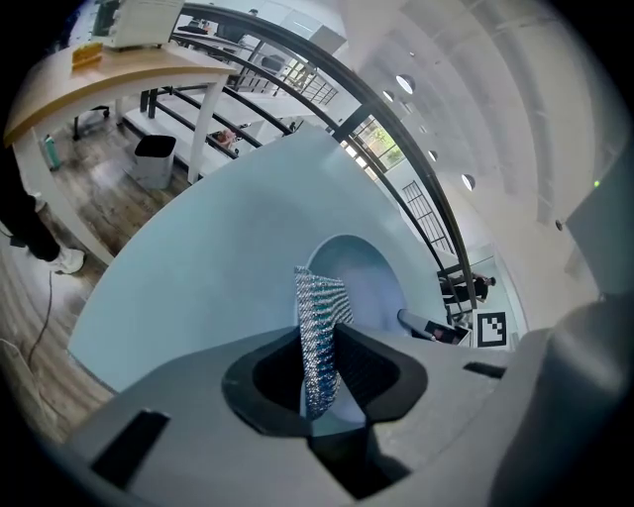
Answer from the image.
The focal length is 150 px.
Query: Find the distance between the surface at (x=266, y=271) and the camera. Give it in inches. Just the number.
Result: 5.9
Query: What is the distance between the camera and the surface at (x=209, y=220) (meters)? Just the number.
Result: 0.126
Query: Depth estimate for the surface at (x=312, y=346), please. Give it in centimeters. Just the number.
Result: 8.2
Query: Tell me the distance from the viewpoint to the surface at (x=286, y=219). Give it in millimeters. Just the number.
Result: 196
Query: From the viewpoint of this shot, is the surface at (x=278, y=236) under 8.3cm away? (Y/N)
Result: N
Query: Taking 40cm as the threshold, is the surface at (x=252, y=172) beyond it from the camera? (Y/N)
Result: N
